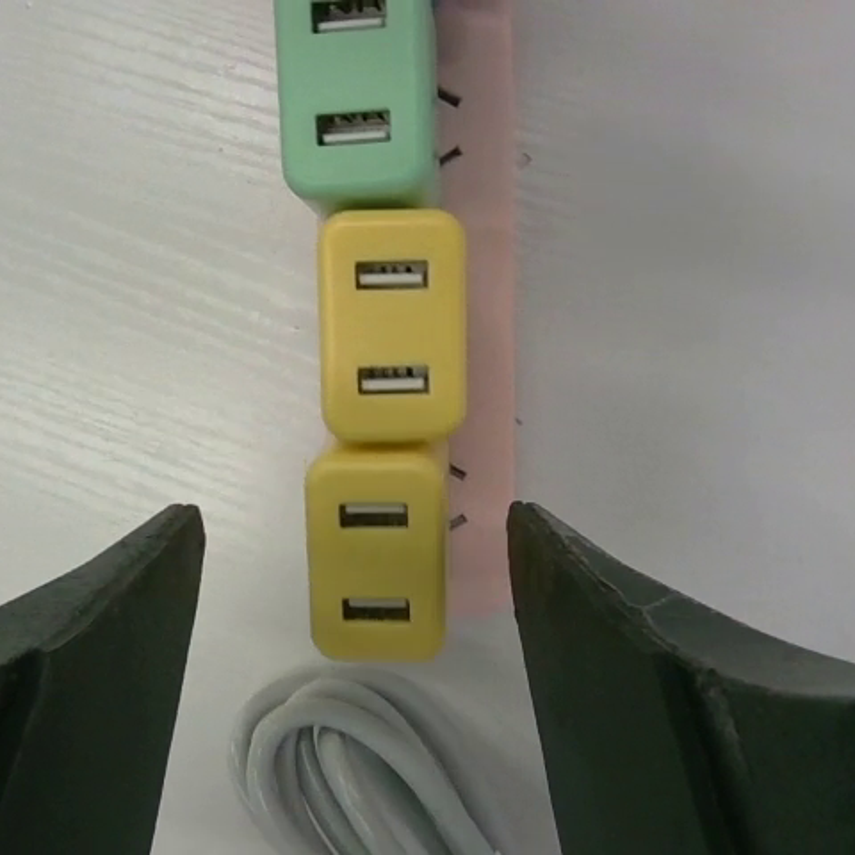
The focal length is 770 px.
The pink strip at (476, 72) is, relative to the gripper in this image, on the right.
depth from camera, the yellow plug at (392, 253) vs the pink strip at (476, 72): closer
The vertical direction in the picture that takes the pink strip at (476, 72) to the yellow plug at (392, 253) is down.
